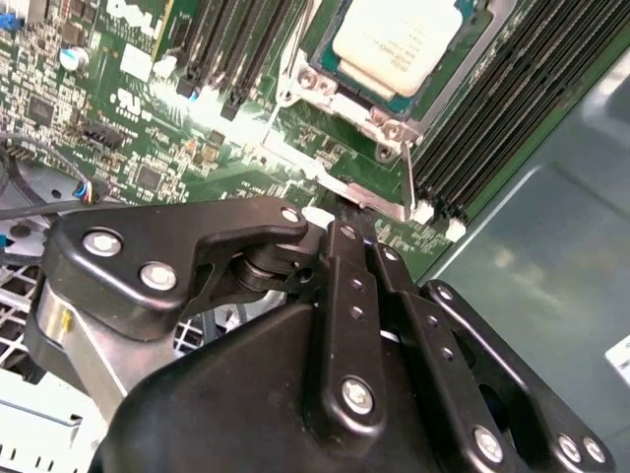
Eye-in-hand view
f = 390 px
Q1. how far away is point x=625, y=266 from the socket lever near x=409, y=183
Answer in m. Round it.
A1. It's about 0.09 m.

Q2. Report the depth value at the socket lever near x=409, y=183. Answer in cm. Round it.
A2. 19 cm, roughly.

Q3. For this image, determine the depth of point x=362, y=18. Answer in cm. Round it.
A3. Point x=362, y=18 sits about 16 cm away.

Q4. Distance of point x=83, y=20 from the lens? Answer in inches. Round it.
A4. Roughly 7 in.

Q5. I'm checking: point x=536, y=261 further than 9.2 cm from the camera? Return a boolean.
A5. true

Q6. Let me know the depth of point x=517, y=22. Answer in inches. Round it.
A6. Maybe 6 in.

